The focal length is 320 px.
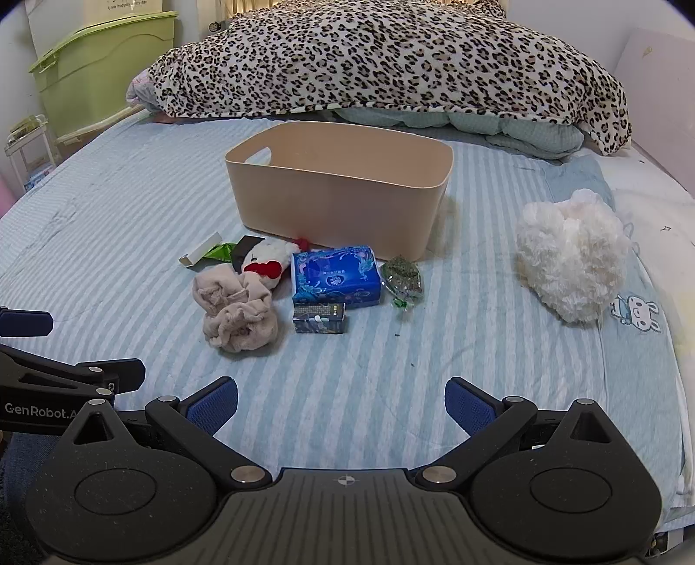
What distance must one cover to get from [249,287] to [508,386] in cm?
27.8

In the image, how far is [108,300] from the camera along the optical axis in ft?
1.203

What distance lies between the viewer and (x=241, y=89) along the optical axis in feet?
2.439

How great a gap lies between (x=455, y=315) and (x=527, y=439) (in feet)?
0.944

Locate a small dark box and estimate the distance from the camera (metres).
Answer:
(319,318), 0.326 metres

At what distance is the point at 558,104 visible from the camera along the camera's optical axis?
543 mm

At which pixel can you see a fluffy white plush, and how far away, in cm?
(574, 257), 31.1 cm

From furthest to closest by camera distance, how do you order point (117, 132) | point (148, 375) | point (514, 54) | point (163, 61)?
1. point (117, 132)
2. point (163, 61)
3. point (514, 54)
4. point (148, 375)

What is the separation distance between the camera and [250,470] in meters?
0.059

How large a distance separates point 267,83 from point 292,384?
31.91 inches

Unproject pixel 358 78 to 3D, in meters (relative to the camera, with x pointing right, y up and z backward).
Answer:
(0.034, 0.562, -0.664)

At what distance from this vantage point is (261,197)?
0.404 m

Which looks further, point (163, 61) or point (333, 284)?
point (163, 61)

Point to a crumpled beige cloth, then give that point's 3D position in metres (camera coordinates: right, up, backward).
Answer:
(237, 311), at (-0.099, -0.006, -0.289)

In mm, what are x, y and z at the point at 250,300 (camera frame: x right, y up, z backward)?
(-89, 4, -300)

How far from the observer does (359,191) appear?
34.3cm

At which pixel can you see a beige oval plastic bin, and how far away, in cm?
(339,196), 35.7 cm

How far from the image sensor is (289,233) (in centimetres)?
43.6

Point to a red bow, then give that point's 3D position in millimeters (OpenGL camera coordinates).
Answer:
(271, 270), at (-80, 38, -347)

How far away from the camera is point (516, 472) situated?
0.053 metres

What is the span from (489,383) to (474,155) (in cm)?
58.2

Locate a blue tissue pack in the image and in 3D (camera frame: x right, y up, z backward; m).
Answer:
[335, 276], at (-0.010, 0.030, -0.345)

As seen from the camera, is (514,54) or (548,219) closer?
(548,219)
